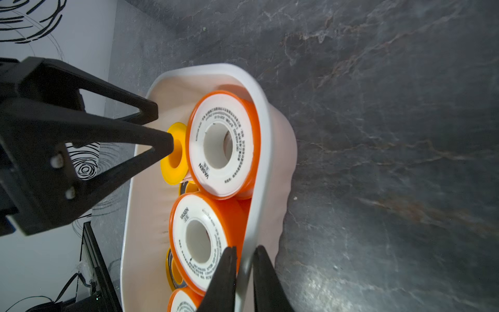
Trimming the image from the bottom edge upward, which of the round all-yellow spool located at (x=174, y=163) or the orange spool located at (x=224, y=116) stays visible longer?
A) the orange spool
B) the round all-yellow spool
A
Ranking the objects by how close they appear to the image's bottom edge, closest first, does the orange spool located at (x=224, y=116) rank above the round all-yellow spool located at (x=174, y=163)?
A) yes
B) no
B
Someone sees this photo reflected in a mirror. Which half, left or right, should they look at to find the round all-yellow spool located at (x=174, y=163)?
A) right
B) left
A
